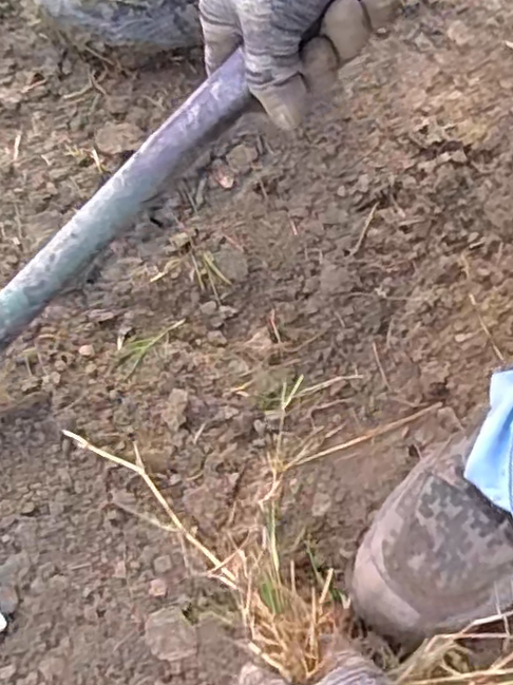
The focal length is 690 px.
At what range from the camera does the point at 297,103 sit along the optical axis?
322 millimetres

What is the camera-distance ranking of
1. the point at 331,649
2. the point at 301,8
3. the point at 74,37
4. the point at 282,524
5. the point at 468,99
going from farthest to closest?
the point at 468,99
the point at 74,37
the point at 282,524
the point at 331,649
the point at 301,8

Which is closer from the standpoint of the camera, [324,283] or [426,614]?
[426,614]

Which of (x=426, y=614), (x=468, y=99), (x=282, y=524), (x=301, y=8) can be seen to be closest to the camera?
(x=301, y=8)

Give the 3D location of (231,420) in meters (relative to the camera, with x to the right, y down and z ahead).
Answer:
(-0.018, 0.056, 0.498)

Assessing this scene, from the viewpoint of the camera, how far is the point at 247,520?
47.1 centimetres

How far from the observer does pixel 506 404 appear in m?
0.366

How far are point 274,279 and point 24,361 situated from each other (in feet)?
0.638

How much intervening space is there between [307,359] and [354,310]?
5.1 cm

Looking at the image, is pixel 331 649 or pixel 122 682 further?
pixel 122 682

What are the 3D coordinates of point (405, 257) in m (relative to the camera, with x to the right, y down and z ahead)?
(0.115, -0.066, 0.537)

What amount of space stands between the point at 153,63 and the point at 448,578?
1.440 ft

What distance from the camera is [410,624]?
0.433 metres

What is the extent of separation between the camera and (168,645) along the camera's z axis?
0.455 meters

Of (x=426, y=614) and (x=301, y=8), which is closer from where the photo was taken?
(x=301, y=8)

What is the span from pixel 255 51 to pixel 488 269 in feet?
1.002

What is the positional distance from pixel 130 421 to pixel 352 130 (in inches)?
11.52

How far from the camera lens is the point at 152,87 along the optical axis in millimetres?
556

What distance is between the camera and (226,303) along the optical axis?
52.5 cm

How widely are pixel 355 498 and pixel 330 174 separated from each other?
25.0cm

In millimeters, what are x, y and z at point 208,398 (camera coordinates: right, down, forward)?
(-35, 40, 498)

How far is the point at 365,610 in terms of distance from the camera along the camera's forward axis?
44.6 cm

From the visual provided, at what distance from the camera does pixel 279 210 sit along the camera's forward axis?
1.766 feet
